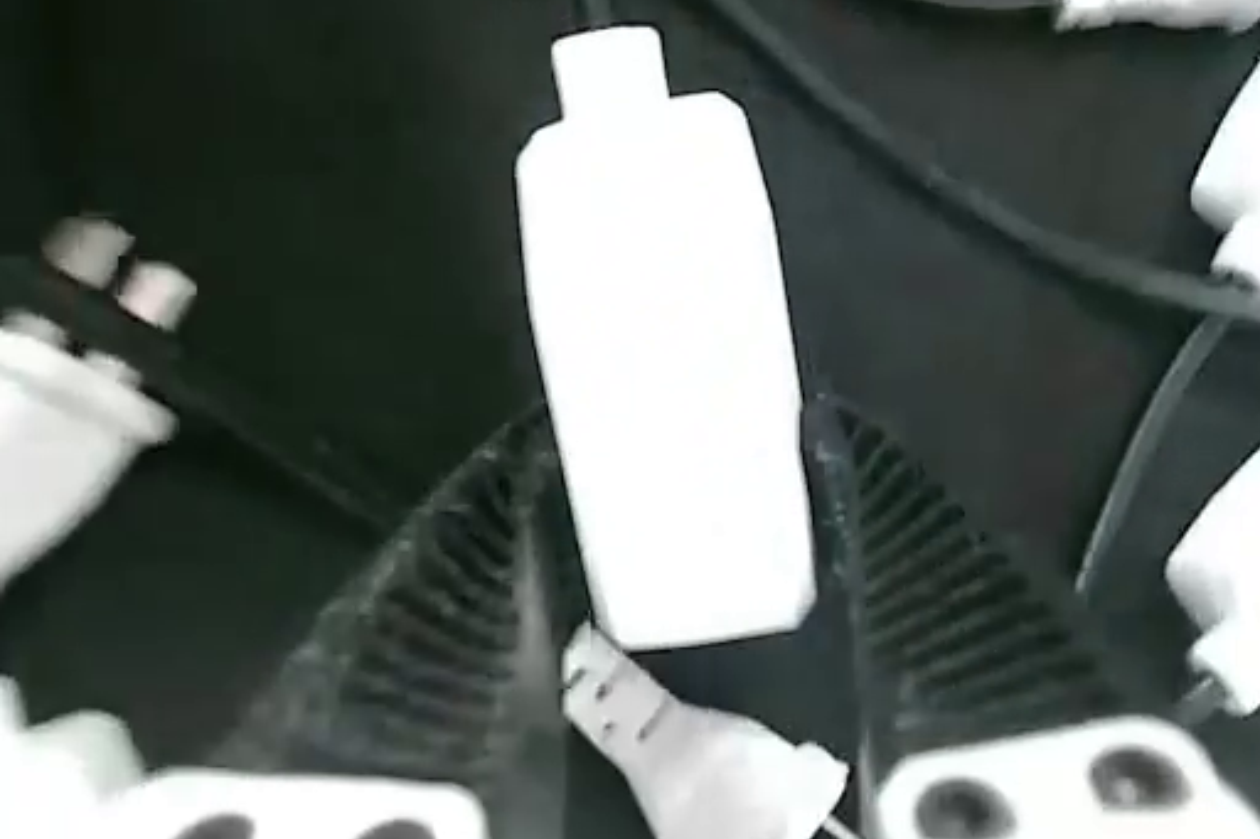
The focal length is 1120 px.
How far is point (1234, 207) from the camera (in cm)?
18.0
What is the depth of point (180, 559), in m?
0.133
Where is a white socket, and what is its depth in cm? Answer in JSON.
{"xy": [660, 345], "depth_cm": 10.9}
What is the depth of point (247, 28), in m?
0.141
